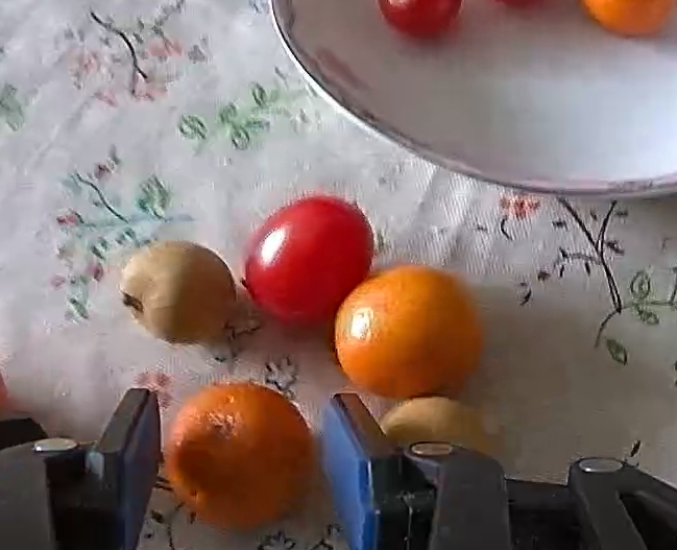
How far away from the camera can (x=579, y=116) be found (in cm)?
22.2

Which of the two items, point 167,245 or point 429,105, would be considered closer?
point 167,245

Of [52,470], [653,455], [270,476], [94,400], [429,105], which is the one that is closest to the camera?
[52,470]

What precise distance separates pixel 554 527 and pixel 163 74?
0.214 m

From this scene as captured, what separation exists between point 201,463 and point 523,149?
5.11 inches

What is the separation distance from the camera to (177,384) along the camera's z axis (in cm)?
20.1

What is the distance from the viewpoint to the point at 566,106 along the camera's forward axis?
0.736 ft

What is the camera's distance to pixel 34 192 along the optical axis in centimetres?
23.7

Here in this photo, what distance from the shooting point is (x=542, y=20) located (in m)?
0.242

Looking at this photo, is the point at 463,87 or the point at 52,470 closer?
the point at 52,470

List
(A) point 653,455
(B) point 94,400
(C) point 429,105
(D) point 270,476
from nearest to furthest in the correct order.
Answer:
1. (D) point 270,476
2. (A) point 653,455
3. (B) point 94,400
4. (C) point 429,105

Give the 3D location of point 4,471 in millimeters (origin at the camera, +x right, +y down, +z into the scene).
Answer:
(-39, 24, 84)

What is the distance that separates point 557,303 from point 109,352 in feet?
0.400

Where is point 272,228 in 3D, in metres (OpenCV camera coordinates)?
(-0.016, -0.012, 0.191)

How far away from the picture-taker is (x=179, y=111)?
0.247 m

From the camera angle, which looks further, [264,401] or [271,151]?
[271,151]

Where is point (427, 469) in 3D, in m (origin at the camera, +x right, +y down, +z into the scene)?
(0.012, 0.026, 0.101)

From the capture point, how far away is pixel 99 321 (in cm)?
21.2

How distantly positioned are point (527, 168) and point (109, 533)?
0.500ft

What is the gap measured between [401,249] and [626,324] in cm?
6.5

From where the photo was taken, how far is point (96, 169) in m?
0.239

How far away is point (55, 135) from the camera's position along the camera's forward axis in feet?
0.811

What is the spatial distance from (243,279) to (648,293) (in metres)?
0.108
